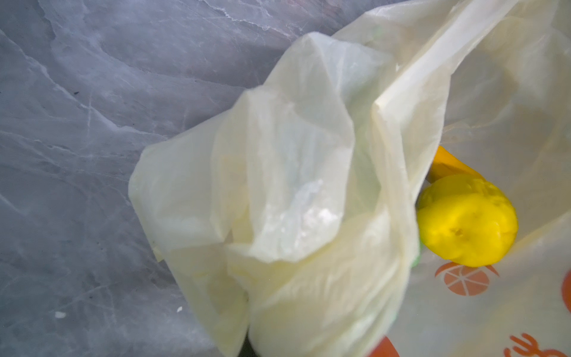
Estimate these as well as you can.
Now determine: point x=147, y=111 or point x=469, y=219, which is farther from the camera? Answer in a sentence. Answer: Point x=147, y=111 is more distant.
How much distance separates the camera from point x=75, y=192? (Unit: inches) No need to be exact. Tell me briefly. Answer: 6 inches from the camera.
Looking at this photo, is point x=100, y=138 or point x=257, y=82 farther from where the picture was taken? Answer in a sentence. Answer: Point x=257, y=82 is the farther one.
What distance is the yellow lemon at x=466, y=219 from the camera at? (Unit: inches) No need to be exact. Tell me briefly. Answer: Roughly 6 inches.
